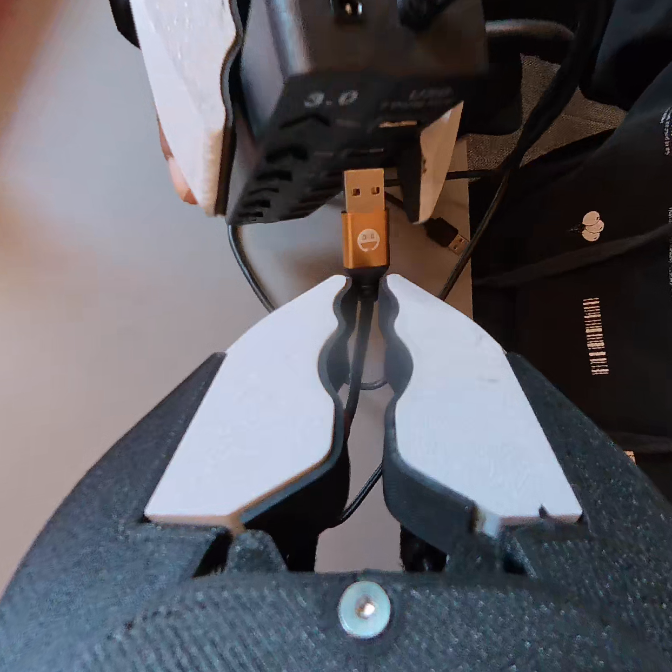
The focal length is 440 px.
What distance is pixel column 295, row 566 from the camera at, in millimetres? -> The depth is 278 mm.
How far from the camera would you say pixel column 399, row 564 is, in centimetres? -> Around 30.5 cm.
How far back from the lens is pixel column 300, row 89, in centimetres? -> Its depth is about 7.9 cm.
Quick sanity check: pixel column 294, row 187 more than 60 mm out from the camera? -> Yes.
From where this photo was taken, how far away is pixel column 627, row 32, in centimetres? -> Estimated at 26.5 cm.
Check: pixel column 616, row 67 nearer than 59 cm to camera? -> Yes.
